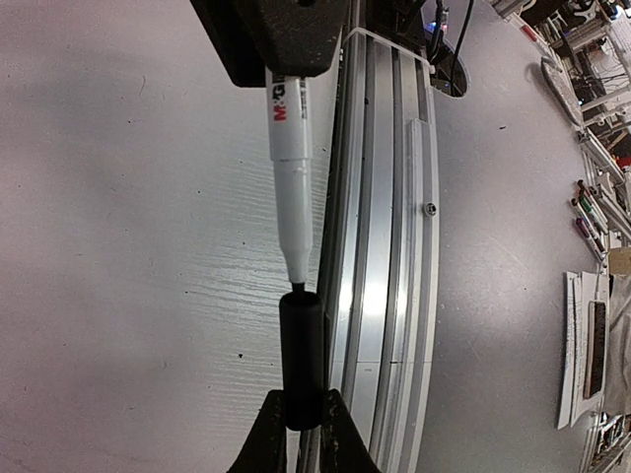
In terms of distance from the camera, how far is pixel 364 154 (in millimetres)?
254

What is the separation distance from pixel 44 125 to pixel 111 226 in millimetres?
89

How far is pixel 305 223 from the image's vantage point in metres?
0.077

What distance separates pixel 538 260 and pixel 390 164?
0.768ft

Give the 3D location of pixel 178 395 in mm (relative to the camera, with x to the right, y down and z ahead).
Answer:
(-77, 99, 176)

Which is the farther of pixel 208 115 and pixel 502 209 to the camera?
pixel 502 209

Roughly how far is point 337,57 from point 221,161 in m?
0.155

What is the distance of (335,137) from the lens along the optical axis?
25.9cm

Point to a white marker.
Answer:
[288,138]

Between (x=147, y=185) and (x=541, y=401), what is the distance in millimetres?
457

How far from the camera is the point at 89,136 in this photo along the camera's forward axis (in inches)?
7.16

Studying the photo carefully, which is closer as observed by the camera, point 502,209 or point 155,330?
point 155,330

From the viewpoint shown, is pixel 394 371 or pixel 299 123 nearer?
pixel 299 123

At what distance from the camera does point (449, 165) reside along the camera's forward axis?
0.289m

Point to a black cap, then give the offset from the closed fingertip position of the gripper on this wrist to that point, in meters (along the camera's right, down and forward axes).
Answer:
[301,340], offset (-0.002, -0.025, -0.015)

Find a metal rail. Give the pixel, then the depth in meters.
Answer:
(380, 297), 0.231 meters

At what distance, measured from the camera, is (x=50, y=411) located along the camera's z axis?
0.459 ft

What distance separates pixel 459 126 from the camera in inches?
12.22

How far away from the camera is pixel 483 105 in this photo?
1.121 feet

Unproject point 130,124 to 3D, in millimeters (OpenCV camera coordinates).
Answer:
(-117, -70, 195)
